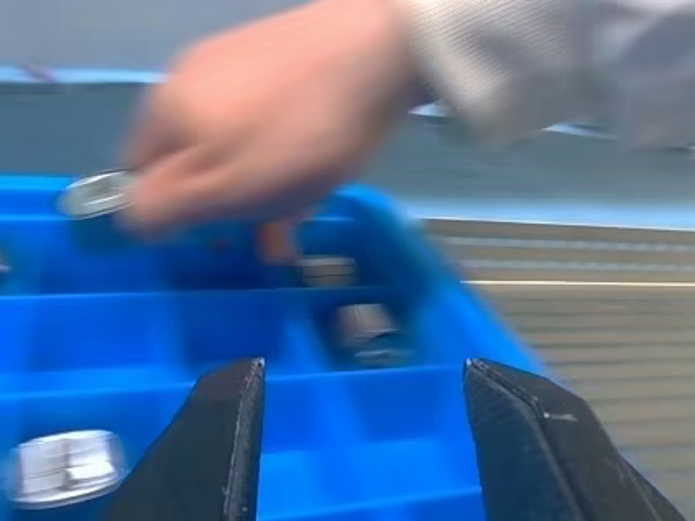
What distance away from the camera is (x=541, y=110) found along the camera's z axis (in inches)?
8.48

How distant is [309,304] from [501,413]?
7.03 inches

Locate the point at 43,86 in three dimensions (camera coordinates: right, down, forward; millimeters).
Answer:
(-265, -153, 557)

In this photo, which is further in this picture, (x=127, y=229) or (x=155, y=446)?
(x=127, y=229)

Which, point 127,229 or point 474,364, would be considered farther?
point 127,229

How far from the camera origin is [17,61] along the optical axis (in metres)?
0.54

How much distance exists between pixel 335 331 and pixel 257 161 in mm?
86

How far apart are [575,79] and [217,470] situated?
0.578 ft

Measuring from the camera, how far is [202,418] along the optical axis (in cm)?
7.7

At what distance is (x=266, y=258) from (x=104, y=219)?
0.08m

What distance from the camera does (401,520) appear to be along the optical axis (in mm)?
175

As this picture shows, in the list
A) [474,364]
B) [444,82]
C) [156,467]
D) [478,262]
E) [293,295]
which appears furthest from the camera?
[478,262]

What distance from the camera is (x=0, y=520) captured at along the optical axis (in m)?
0.16

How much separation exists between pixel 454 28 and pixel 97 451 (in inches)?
6.27

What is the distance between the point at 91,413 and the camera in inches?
7.46

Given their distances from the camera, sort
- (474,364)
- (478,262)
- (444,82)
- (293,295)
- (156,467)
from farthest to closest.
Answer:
(478,262), (293,295), (444,82), (474,364), (156,467)

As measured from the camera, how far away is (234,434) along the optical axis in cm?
7.4

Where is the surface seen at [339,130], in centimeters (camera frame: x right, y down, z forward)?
(-0.3, -4.0, 20.6)

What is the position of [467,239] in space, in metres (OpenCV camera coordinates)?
(0.070, -0.012, 0.391)

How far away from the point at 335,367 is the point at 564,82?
127 mm

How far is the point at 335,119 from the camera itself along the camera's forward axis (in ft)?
0.67

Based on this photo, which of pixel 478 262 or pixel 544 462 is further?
pixel 478 262

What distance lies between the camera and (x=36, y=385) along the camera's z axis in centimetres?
22.0
